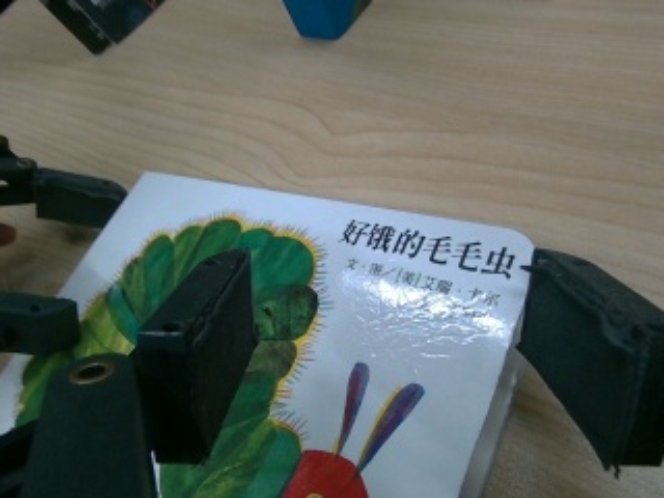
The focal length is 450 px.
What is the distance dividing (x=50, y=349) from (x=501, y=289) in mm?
159

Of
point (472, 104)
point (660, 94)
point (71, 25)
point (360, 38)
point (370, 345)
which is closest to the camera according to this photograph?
point (370, 345)

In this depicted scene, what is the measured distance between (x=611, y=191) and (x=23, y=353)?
0.21 meters

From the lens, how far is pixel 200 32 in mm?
293

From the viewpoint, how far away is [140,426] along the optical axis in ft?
0.17

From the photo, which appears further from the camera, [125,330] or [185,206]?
[185,206]

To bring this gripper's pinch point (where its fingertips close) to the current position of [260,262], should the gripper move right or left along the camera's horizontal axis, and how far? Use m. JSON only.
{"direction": "left", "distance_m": 0.036}

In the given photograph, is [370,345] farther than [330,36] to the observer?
No

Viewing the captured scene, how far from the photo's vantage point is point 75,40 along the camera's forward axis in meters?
0.36

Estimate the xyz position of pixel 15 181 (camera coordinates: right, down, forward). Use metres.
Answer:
(-0.143, -0.031, 0.209)

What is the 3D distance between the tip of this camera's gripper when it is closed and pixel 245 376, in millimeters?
45

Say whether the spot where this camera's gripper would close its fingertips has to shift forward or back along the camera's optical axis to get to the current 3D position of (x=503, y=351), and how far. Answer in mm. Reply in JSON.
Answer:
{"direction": "back", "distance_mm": 17}

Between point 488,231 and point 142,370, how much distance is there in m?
0.08

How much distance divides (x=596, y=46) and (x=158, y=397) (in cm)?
19.3

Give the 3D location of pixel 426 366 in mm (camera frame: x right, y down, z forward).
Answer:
(20, 25, 97)

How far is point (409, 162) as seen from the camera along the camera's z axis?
0.18 meters

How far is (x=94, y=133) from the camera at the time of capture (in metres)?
0.28

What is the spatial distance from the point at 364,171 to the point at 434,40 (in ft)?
0.25

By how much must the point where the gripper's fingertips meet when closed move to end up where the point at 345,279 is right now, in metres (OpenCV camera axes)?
(-0.010, 0.001, 0.006)

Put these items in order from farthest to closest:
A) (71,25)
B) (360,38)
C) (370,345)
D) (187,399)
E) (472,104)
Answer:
1. (71,25)
2. (360,38)
3. (472,104)
4. (370,345)
5. (187,399)

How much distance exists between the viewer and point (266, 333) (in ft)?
0.41

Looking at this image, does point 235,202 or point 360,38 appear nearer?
point 235,202

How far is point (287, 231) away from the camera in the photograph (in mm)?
145

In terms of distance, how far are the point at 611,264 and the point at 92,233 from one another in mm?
233

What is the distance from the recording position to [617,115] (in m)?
0.15

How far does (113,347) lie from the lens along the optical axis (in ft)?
0.54

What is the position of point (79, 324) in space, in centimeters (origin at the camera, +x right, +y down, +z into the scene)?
(-9.7, 2.9, 17.8)
